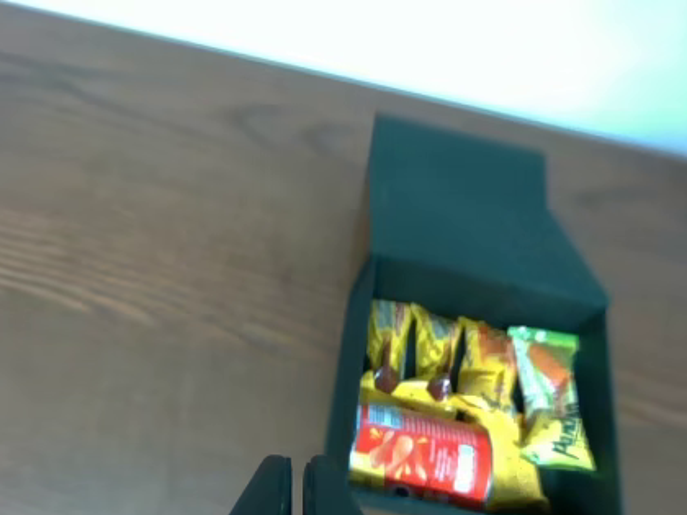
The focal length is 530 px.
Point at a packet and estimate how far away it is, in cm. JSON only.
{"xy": [555, 448], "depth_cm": 38.8}
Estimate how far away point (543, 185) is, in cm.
58.2
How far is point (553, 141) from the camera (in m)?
0.62
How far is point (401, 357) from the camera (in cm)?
44.5
